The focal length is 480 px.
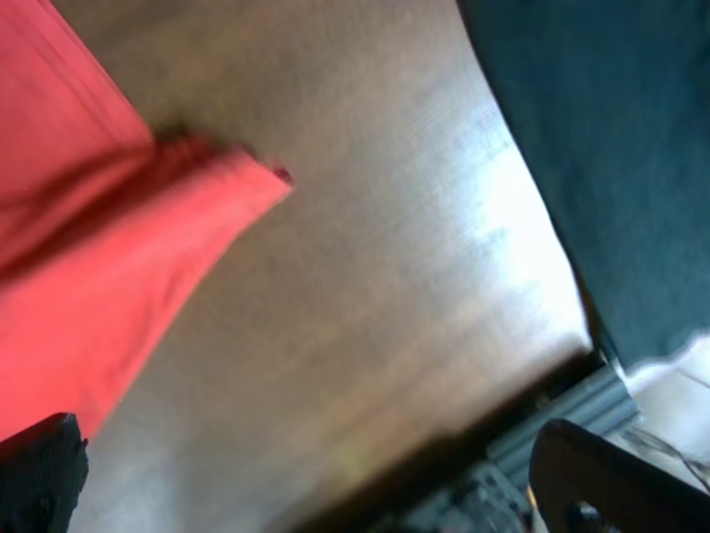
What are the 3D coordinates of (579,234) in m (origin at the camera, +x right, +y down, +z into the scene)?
(0.136, -0.019, 0.306)

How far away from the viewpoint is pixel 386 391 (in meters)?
0.324

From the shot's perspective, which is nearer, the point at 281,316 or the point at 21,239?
the point at 21,239

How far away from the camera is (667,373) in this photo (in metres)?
0.375

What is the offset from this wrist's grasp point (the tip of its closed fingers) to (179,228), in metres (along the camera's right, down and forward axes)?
(-0.083, -0.054, 0.151)

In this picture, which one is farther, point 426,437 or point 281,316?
point 426,437

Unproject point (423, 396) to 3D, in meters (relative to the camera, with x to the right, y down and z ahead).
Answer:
(0.046, 0.088, 0.333)

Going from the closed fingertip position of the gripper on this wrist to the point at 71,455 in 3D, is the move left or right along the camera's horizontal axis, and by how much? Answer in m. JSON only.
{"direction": "left", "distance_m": 0.044}

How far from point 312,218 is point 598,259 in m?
0.185

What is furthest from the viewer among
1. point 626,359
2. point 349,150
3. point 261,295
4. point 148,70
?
point 626,359

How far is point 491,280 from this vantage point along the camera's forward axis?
30.7 cm

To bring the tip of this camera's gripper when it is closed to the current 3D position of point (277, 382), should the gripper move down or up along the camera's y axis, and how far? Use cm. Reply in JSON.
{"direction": "down", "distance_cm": 3.9}

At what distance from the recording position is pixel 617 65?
0.266 meters

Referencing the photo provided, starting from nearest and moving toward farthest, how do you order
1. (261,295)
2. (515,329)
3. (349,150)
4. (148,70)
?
(148,70), (349,150), (261,295), (515,329)

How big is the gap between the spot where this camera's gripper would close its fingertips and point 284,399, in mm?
222

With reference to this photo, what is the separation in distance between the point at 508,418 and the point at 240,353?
202mm

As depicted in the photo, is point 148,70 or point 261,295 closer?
point 148,70

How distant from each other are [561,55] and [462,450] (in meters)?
0.268

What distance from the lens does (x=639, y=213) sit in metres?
0.309

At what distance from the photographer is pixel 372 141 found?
25.3cm

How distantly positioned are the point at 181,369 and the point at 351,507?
177 mm

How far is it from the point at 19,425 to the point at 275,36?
0.875ft

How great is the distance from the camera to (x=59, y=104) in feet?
0.683

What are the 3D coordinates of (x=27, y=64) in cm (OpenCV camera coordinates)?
(-14.6, -9.0, 19.9)

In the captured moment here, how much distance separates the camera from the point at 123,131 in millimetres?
220

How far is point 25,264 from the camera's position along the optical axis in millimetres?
231

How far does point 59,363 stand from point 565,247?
12.19 inches
